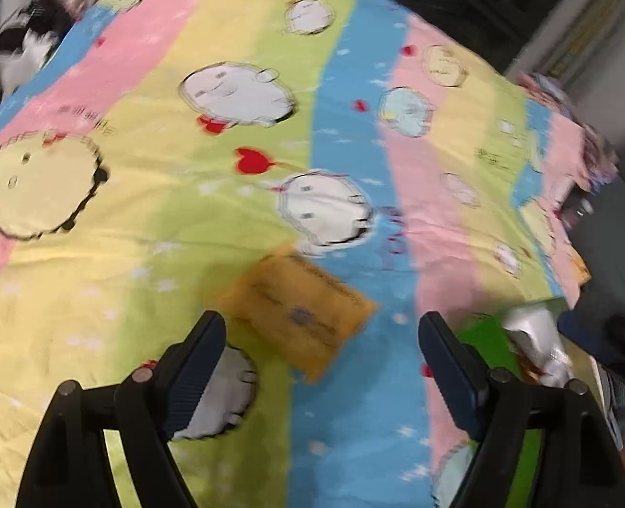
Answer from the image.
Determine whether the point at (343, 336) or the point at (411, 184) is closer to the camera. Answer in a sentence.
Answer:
Of the point at (411, 184) and the point at (343, 336), the one nearer the lens is the point at (343, 336).
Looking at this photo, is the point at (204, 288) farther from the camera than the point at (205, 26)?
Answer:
No.
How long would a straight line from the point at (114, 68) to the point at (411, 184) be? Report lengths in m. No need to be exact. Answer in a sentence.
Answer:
Going straight from the point at (114, 68) to the point at (411, 184) covers 0.46 m.
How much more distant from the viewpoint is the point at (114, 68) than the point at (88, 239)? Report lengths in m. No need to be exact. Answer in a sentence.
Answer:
Depth-wise, the point at (114, 68) exceeds the point at (88, 239) by 0.10 m.
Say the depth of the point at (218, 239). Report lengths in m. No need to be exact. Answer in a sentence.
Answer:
The point at (218, 239) has a depth from the camera of 0.23 m.
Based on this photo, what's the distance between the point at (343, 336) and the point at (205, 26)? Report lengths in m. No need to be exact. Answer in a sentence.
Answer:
Taking depth into account, the point at (343, 336) and the point at (205, 26) are 0.47 m apart.
